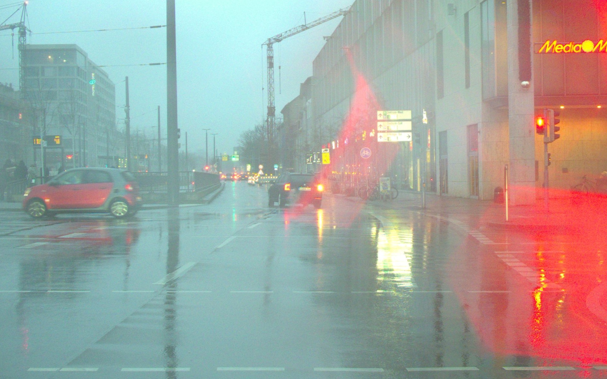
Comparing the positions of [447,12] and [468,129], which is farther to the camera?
[447,12]

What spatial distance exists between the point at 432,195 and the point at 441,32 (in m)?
8.28

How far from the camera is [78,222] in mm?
32956

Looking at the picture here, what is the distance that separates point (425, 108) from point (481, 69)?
474 cm

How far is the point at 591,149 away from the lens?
5104 cm

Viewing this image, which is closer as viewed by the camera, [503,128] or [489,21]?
[503,128]

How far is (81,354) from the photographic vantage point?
8788 millimetres

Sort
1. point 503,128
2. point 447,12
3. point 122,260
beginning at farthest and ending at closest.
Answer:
point 447,12, point 503,128, point 122,260

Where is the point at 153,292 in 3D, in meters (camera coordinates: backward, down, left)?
(-12.87, 1.20, 1.75)

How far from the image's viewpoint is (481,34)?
55.8 metres

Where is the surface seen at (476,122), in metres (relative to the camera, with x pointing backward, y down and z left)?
(-54.29, -3.29, -8.51)

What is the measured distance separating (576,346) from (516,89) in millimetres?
39955

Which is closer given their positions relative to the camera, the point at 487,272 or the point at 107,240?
the point at 107,240

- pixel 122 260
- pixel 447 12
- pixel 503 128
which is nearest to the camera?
pixel 122 260

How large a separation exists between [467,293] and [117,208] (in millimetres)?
27399

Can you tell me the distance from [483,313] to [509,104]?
1092cm

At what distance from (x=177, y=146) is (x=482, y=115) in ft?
51.3

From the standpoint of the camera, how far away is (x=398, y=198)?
56855 millimetres

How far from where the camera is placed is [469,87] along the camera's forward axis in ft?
183

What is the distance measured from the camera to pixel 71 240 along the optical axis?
108 feet

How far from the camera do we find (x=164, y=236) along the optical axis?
109 ft

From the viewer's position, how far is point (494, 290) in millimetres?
51020

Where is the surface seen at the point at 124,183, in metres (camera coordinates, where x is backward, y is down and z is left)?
(-33.07, -0.18, 5.38)
